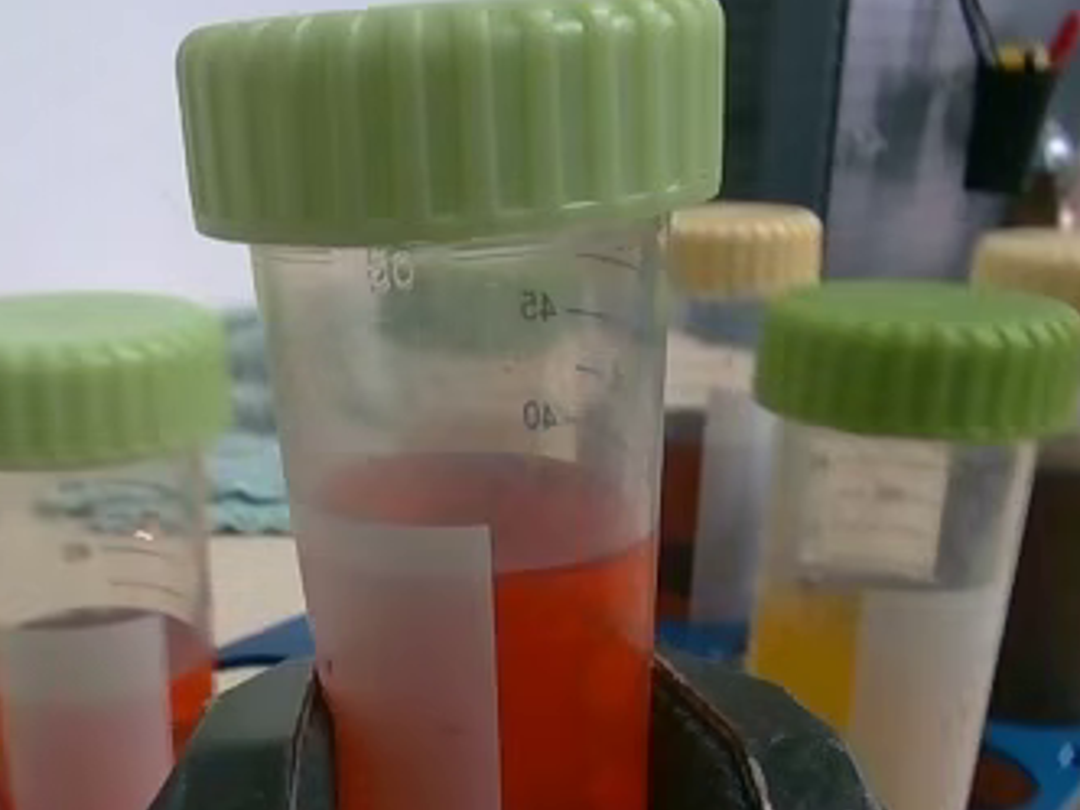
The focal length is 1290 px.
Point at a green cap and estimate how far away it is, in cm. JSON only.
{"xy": [502, 112], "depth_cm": 7.0}
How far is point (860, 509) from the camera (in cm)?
14.2
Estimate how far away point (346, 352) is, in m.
0.08
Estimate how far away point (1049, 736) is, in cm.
19.8
